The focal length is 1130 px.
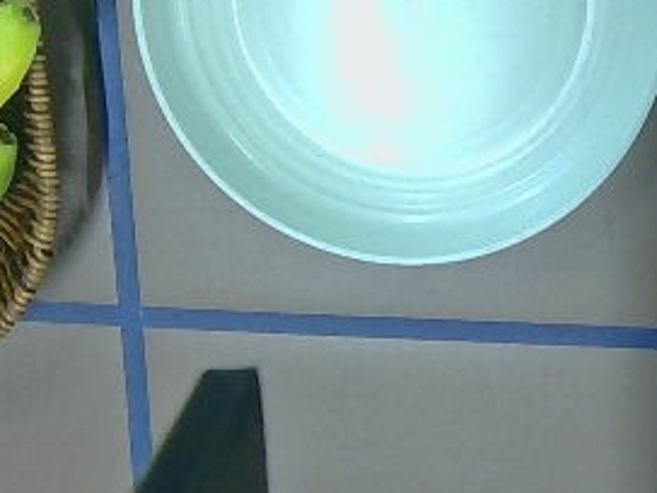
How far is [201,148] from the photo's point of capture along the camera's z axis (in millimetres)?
441

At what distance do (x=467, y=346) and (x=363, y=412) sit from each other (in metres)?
0.06

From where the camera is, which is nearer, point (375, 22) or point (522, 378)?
point (375, 22)

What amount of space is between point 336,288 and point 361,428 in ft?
0.22

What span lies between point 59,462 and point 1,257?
0.11 m

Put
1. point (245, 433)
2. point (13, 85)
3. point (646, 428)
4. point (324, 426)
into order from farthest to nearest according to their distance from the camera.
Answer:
point (324, 426), point (646, 428), point (13, 85), point (245, 433)

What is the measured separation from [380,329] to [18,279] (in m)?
0.14

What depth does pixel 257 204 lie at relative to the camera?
444 mm

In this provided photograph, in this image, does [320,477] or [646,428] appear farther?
[320,477]

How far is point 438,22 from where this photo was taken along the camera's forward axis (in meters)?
0.42

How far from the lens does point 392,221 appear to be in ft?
1.47

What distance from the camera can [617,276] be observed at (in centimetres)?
45.4

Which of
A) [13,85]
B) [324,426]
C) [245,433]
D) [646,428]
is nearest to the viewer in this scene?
[245,433]

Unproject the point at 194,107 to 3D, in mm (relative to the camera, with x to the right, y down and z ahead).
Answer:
(-51, -53, 442)

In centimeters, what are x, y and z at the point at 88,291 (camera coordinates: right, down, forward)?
(-10.0, 1.8, 50.7)

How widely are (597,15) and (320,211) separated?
0.13 metres

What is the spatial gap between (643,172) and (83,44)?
0.23 meters

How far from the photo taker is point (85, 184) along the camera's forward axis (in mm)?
488

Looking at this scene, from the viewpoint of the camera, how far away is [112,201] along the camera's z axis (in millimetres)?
488

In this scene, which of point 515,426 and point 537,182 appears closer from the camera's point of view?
point 537,182

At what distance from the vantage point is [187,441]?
0.430ft

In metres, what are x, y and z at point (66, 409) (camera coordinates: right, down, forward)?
(-0.112, 0.070, 0.532)

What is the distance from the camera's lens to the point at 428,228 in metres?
0.44
